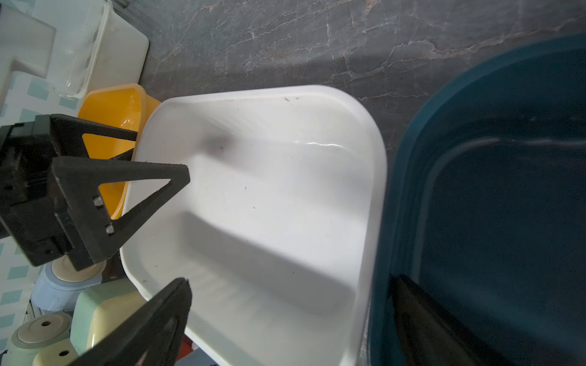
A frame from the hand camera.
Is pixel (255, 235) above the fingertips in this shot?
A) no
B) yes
B)
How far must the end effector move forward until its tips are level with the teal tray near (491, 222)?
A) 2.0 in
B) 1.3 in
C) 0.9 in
B)
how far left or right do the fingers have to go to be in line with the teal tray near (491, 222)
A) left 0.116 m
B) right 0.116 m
B)
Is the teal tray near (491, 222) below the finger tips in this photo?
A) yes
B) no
B)
